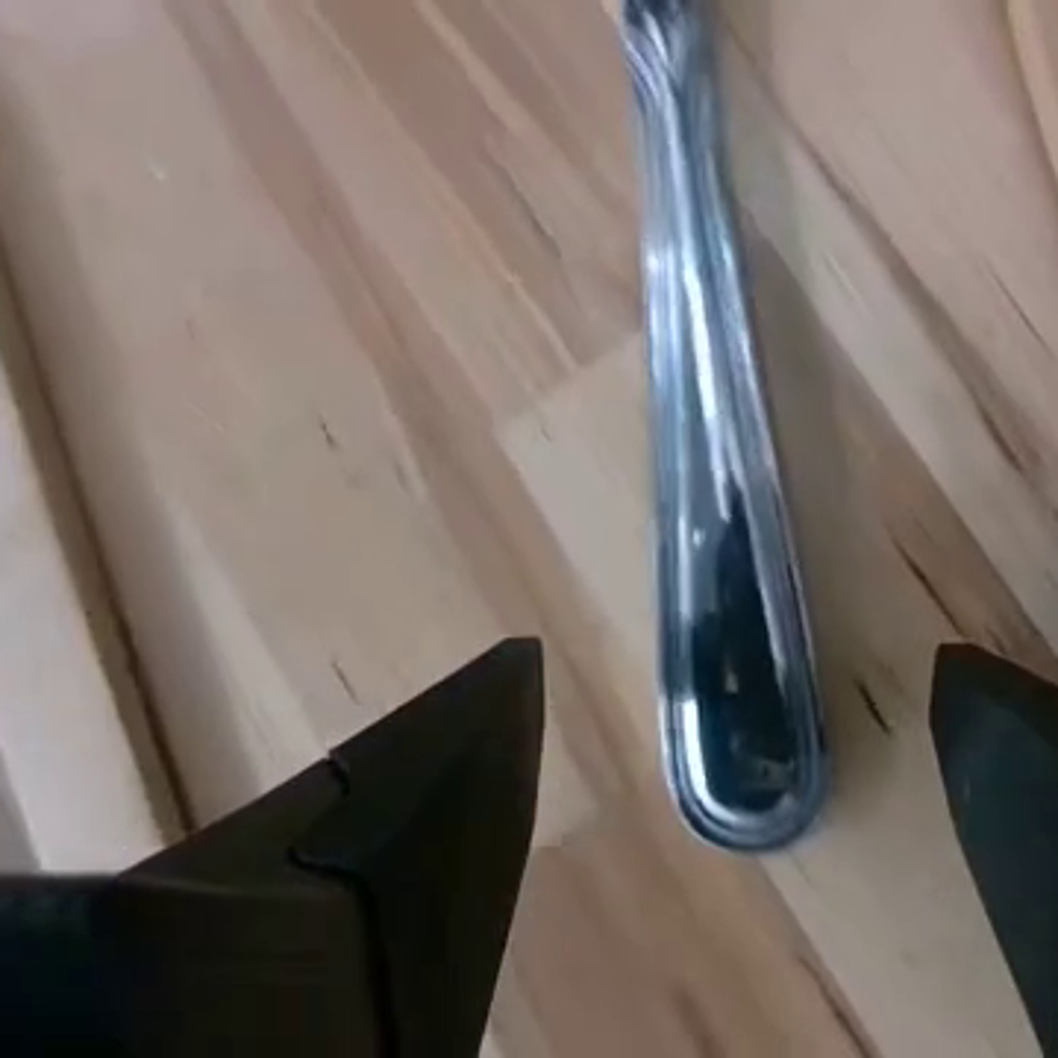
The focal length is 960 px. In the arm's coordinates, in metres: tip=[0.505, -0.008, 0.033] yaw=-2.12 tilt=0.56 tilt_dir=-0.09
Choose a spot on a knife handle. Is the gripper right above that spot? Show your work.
Knife handle: pixel (715, 556)
Spot straight below the gripper: (758, 701)
Error right in the image ~ -0.005 m
Error up in the image ~ 0.017 m
Image right, in the arm's axes = (cos(yaw), sin(yaw)) = (cos(-2.12), sin(-2.12)) = (-0.522, -0.853)
Image up, in the arm's axes = (-sin(yaw), cos(yaw)) = (0.853, -0.522)
Move = error right * image right + error up * image up = -0.005 * (-0.522, -0.853) + 0.017 * (0.853, -0.522) = (0.017, -0.005) m
Goal = tip + move = (0.505, -0.008) + (0.017, -0.005) = (0.522, -0.013) m
Distance to move = sqrt(0.017**2 + (-0.005)**2) = 0.018 m
Lined up (within 0.02 m)? 0.018 < 0.02, so yes
